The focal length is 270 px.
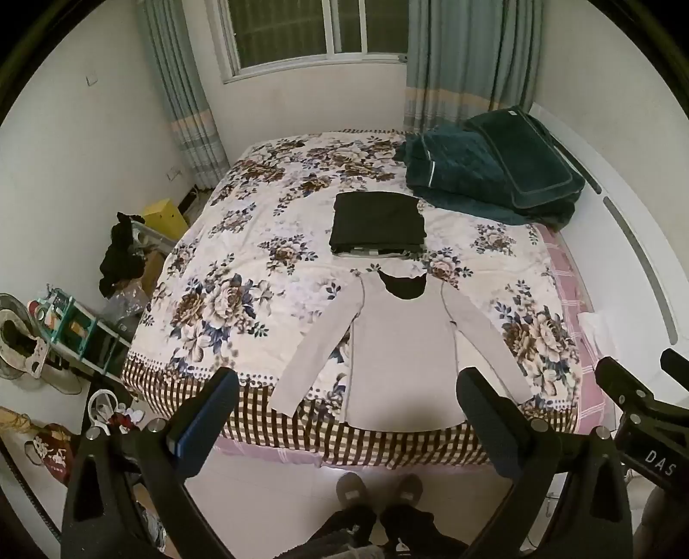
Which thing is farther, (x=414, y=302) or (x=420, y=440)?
(x=414, y=302)

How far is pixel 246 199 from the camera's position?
1193mm

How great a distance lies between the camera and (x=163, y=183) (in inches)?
67.36

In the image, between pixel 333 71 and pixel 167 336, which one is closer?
pixel 167 336

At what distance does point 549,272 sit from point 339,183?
1.034 m

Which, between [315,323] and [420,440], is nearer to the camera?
[420,440]

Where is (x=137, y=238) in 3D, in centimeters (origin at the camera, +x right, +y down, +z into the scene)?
(-131.8, -32.8, 127.6)

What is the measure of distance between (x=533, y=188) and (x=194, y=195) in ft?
8.584

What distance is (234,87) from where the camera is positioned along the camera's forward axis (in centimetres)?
145.1

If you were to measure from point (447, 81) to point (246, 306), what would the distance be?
180.0 cm

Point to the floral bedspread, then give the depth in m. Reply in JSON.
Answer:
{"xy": [241, 258], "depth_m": 0.969}

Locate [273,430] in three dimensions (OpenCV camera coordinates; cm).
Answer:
(-19.2, 37.9, 62.1)

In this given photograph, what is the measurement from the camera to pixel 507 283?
0.839 metres

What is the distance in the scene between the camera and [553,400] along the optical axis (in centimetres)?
58.1

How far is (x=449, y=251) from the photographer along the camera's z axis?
3.078 feet

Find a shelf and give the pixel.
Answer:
(77,326)

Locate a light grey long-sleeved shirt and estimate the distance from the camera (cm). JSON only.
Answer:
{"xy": [400, 343], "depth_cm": 73.8}

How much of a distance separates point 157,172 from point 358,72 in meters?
1.741

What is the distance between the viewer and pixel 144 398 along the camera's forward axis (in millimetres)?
704

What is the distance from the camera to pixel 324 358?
2.395 ft
